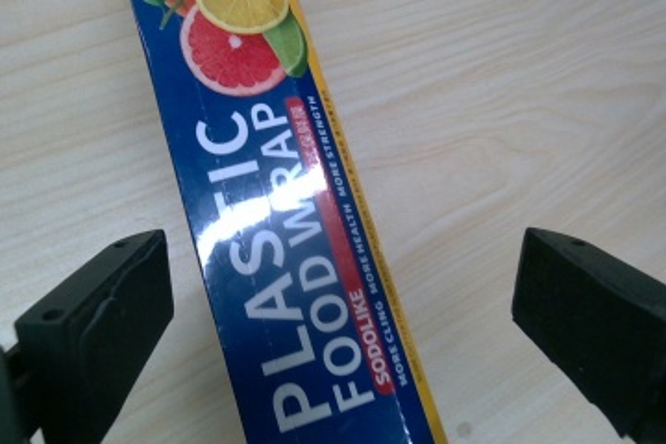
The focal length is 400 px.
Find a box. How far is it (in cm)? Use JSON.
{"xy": [326, 370], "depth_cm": 10.1}
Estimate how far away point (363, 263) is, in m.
0.109
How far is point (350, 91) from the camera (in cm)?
18.3
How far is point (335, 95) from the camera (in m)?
0.181
